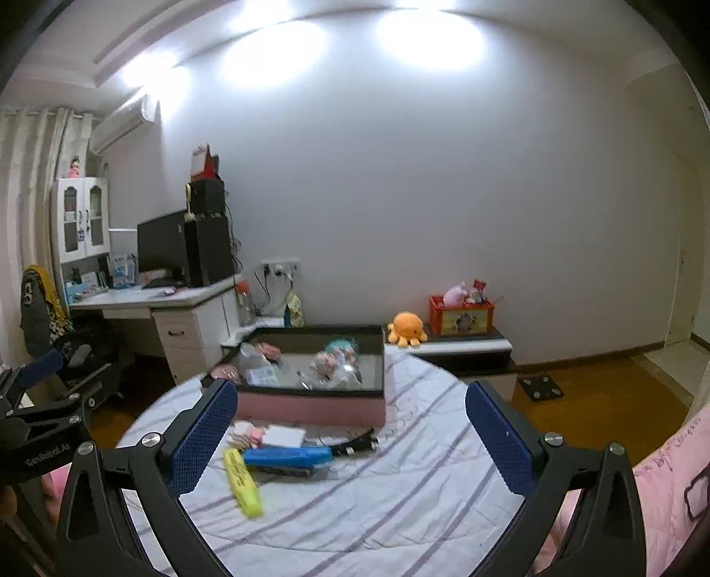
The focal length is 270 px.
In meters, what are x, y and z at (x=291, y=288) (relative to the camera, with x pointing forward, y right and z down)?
(1.564, -0.337, -0.090)

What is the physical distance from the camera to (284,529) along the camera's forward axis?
18.8 centimetres

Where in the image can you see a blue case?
[289,456]

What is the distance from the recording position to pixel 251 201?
4.788 ft

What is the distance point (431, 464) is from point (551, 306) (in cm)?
167.5

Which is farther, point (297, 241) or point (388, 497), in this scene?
point (297, 241)

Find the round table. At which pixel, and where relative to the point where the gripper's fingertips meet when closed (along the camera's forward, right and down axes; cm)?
(400,511), offset (7.6, 4.8, 16.4)

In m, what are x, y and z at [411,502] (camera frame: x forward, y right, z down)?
(0.214, 0.062, 0.197)

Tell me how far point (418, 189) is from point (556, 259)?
983mm

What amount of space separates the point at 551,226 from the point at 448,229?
702 mm

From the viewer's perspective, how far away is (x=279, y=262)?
1541 millimetres

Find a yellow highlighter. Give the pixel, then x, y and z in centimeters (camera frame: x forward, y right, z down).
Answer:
[243,483], at (22.6, -11.1, 18.9)

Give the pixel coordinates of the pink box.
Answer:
(311, 406)

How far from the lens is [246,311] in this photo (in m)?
1.510

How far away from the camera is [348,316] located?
1587mm

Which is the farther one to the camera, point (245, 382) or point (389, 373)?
point (389, 373)

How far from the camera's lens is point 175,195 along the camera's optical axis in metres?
1.497

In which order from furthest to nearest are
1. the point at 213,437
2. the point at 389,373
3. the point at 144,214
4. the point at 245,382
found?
the point at 144,214, the point at 389,373, the point at 245,382, the point at 213,437

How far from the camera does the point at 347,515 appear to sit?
8.14 inches

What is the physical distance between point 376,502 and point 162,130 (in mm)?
2361

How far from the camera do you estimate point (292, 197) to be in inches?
56.37
